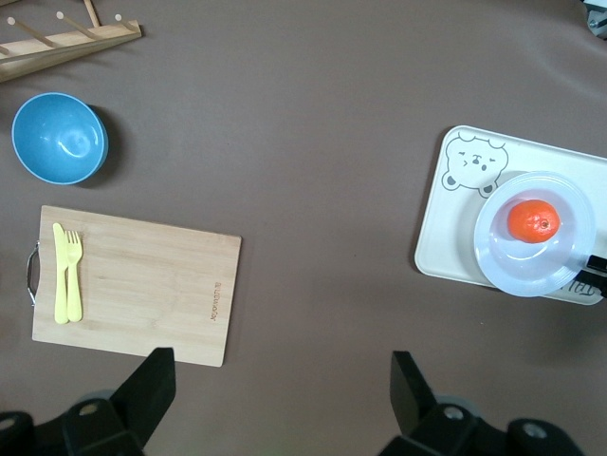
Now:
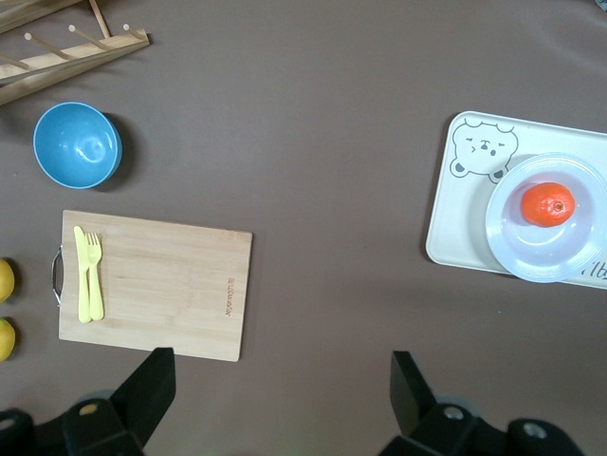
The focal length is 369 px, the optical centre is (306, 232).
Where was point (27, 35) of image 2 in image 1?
[10, 20]
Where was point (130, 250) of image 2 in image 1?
[113, 250]
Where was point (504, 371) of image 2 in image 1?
[483, 381]
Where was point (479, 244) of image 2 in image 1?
[466, 257]
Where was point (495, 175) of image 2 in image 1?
[485, 189]
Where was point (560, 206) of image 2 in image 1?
[545, 224]
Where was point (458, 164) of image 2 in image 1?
[450, 177]
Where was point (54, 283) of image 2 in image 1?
[29, 282]
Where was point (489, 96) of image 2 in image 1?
[483, 111]
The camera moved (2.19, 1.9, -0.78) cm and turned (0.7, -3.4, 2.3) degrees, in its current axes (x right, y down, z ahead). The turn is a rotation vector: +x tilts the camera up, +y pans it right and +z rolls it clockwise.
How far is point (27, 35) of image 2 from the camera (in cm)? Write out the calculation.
Match in image 1: (10, 20)
Lens distortion: small
Corrected for the turn = (10, 20) rotated by (-0.7, 3.4, -2.3) degrees = (39, 46)
Disparity in x = 39 - 27 = 12 px
Pixels from centre = 39 - 306 = -267 px
Depth = (focal length * move right - pixels from centre * move ahead) / disparity = (369 * 2.19 - (-267) * (-0.78)) / 12 = (808.11 - 208.26) / 12 = 599.85 / 12 = 50.0 cm
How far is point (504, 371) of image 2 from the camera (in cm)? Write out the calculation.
Match in image 1: (483, 381)
Lens distortion: small
Corrected for the turn = (483, 381) rotated by (-0.7, 3.4, -2.3) degrees = (518, 383)
Disparity in x = 518 - 504 = 14 px
Pixels from centre = 518 - 306 = 212 px
Depth = (focal length * move right - pixels from centre * move ahead) / disparity = (369 * 2.19 - 212 * (-0.78)) / 14 = (808.11 - (-165.36)) / 14 = 973.47 / 14 = 69.5 cm
